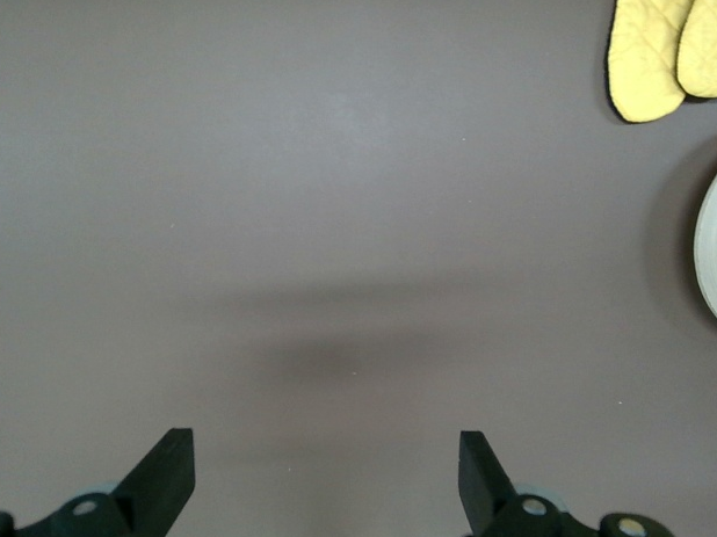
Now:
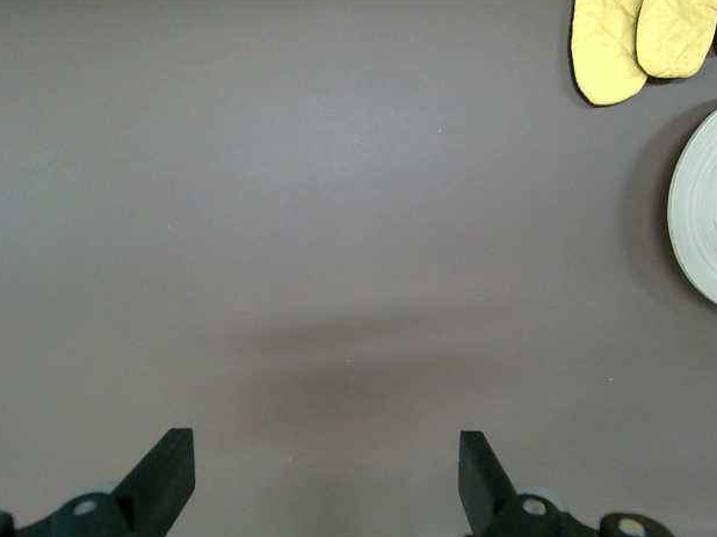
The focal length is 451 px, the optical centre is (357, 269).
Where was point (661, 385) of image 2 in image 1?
[671, 411]
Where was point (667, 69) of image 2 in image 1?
[708, 88]
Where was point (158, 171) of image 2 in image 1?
[162, 165]
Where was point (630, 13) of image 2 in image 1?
[673, 25]
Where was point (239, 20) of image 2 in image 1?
[257, 7]
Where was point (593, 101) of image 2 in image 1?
[626, 117]
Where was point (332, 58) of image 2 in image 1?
[354, 55]
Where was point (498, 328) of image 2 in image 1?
[510, 347]
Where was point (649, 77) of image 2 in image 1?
[687, 95]
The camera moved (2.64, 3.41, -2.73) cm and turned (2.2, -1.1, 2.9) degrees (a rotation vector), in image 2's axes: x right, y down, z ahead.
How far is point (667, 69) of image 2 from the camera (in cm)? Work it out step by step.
In image 1: (708, 88)
Lens distortion: small
With the camera's turn undone = (708, 88) rotated by (-2.2, 1.1, -2.9) degrees = (707, 88)
Disparity in x = 707 − 667 = 40 px
Pixels from centre = 707 − 357 = 350 px
Depth = (focal length × move right − pixels from centre × move ahead) / disparity = (451 × 2.64 − 350 × (-2.73)) / 40 = (1190.64 − (-955.5)) / 40 = 2146.14 / 40 = 53.7 cm
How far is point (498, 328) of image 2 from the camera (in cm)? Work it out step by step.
In image 1: (510, 347)
Lens distortion: small
With the camera's turn undone = (510, 347) rotated by (-2.2, 1.1, -2.9) degrees = (525, 357)
Disparity in y = 357 − 328 = 29 px
Pixels from centre = 357 − 269 = 88 px
Depth = (focal length × move down − pixels from centre × move ahead) / disparity = (451 × 3.41 − 88 × (-2.73)) / 29 = (1537.91 − (-240.24)) / 29 = 1778.15 / 29 = 61.3 cm
